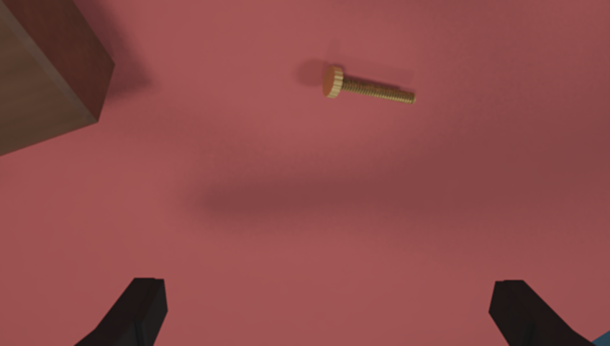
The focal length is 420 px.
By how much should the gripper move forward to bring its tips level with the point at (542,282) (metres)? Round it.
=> 0.12
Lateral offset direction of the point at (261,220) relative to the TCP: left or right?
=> left
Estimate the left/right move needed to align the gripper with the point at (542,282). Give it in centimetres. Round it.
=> 14 right
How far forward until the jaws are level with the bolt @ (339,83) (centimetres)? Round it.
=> 3
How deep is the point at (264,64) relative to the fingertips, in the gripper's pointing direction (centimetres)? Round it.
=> 4
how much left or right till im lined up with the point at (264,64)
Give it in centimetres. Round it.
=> 2 left
